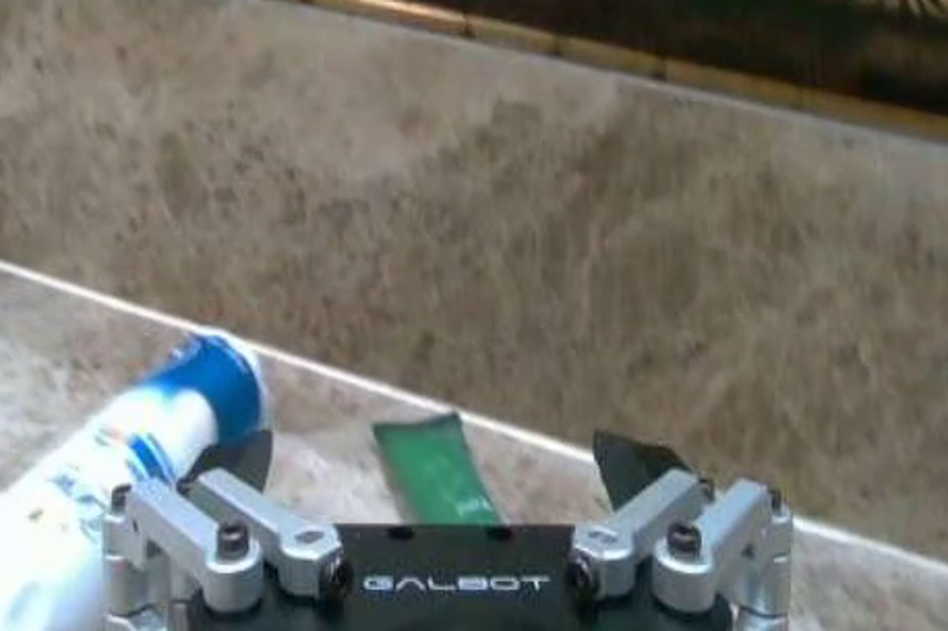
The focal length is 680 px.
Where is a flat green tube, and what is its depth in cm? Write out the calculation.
Pixel: (425, 466)
Opposite edges: (394, 490), (473, 458)
Span in the image = √((473 - 394)² + (490 - 458)²) = 85 px
Actual span ≈ 3.1 cm
Depth = focal length · actual span / span in the image = 680 · 3.1 / 85 = 24.8 cm
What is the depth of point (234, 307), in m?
0.322
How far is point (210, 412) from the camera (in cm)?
22.6
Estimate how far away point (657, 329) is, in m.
0.276
